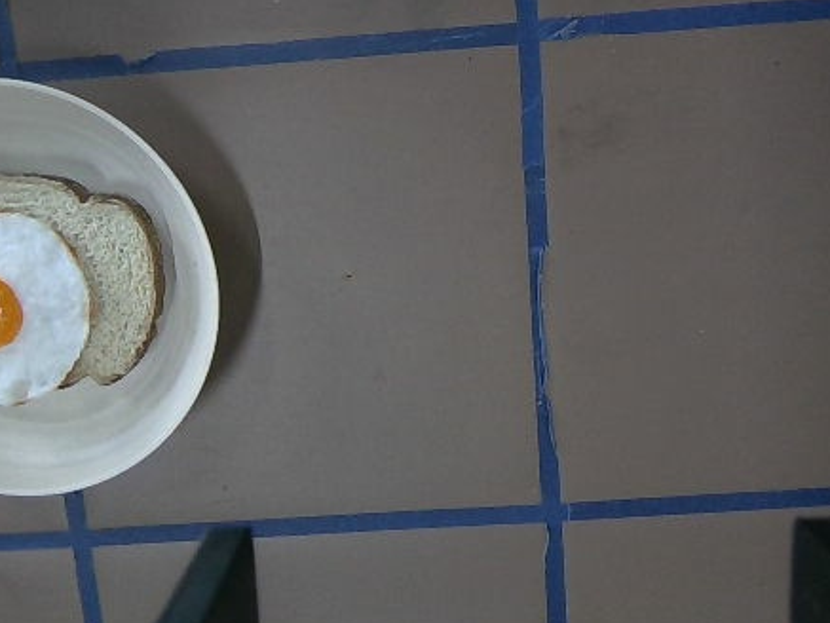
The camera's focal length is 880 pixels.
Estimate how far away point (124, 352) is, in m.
0.421
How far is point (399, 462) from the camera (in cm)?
44.5
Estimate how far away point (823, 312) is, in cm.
42.5
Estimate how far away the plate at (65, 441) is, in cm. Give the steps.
Physical span ≈ 19.8 cm
Edge pixels: (29, 84), (29, 494)
Span in pixels = 494 - 84 = 410 px
Depth = focal length × physical span / span in pixels = 880 × 19.8 / 410 = 42.5 cm
